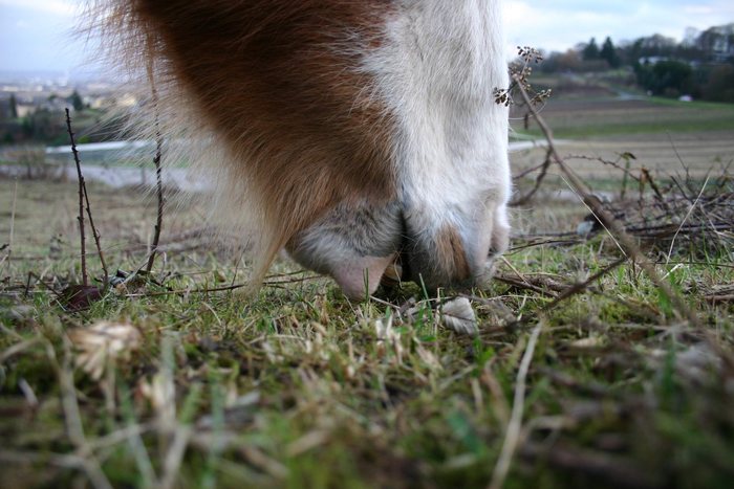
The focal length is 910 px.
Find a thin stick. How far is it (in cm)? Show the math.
Position in the image: (607, 217)
Endpoints: (517, 85), (695, 326)
Size in the image = √((695 − 517)² + (326 − 85)²) = 300 px
Actual size ≈ 32.0 cm
Depth = focal length × actual size / size in the image = 910 × 32.0 / 300 = 97.1 cm
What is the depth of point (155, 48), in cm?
128.4
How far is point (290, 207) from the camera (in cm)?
124.5
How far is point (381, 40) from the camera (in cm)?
119.6
